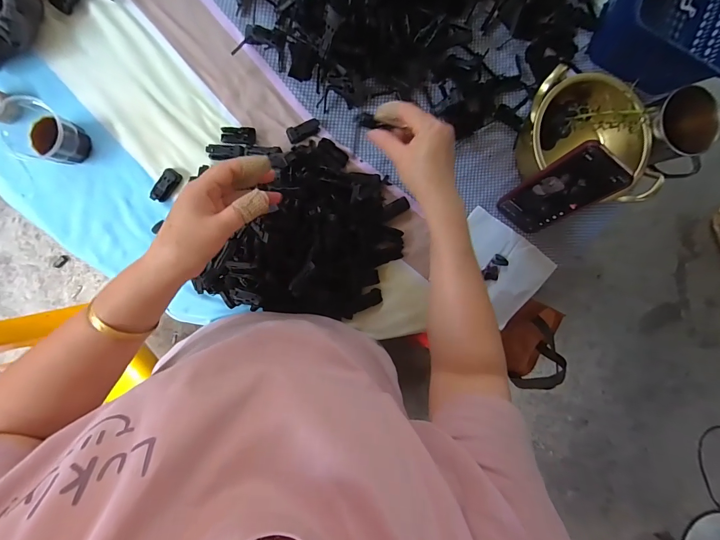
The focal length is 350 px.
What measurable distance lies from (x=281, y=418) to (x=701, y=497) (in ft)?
7.942

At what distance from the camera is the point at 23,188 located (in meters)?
0.470

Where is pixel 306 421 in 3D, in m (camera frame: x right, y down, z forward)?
(-0.034, 0.095, 0.220)

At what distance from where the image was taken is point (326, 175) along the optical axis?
486 mm

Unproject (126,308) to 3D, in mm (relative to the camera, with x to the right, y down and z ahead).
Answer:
(-193, 32, 289)

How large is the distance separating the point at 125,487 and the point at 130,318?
6.32 inches

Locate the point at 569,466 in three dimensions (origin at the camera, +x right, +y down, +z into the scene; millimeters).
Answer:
(906, 847, 1509)

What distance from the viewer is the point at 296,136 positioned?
49.2cm

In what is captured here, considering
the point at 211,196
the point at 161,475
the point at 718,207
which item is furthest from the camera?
the point at 718,207

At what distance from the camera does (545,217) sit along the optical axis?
1.684ft

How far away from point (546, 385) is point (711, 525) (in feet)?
5.976

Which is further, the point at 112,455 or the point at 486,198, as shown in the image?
the point at 486,198

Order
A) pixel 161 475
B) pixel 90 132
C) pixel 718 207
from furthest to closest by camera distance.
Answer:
pixel 718 207 > pixel 90 132 > pixel 161 475

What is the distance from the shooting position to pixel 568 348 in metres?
1.529

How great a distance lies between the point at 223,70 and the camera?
48.7cm

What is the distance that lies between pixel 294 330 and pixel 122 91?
412mm

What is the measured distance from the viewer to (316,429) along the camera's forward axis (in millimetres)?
217

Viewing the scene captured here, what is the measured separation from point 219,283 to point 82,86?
31.8cm

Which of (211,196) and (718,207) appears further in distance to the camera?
(718,207)

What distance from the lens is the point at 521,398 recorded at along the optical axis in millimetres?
1499

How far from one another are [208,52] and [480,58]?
1.265 ft

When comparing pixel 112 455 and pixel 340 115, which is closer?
pixel 112 455

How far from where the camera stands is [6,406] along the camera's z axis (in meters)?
0.269
